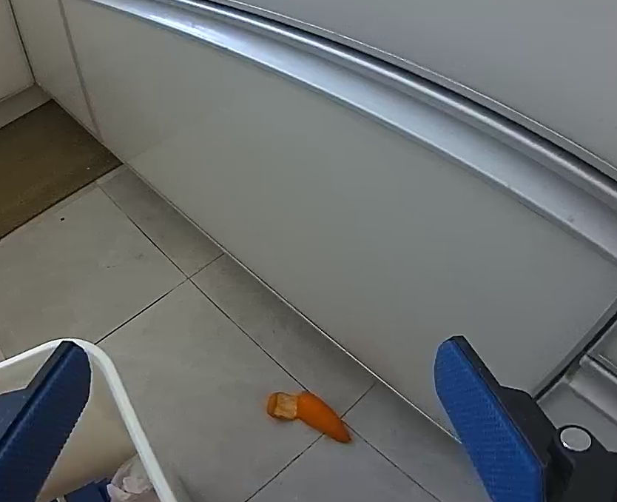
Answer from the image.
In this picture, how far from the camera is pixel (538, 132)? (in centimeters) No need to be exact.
20 centimeters
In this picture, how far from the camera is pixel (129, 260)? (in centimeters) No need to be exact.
67 centimeters
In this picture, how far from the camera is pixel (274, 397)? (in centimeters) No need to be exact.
53 centimeters
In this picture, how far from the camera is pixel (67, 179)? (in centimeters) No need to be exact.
79 centimeters
